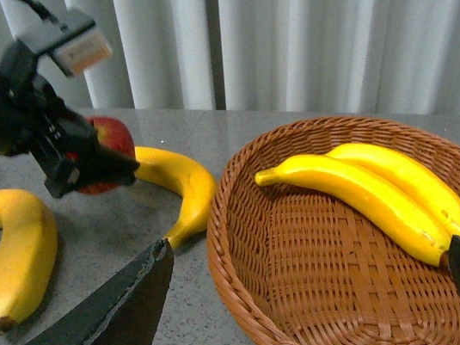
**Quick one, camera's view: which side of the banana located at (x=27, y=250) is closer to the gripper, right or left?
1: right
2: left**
1: right

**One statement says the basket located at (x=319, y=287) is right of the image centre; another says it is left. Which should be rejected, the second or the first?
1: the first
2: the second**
2: the second

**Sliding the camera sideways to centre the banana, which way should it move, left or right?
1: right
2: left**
2: left

